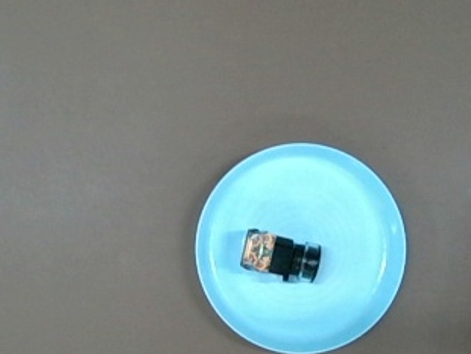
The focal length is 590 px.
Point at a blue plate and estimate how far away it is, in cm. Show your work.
Pixel: (304, 192)
Endpoints: (196, 249), (404, 249)
Apparent size = 404 - 196 = 208 px
Actual size ≈ 18.6 cm
Distance from the camera = focal length · actual size / apparent size = 590 · 18.6 / 208 = 52.8 cm
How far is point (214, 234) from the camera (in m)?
0.524
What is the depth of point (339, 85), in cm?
53.9
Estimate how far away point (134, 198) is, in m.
0.530
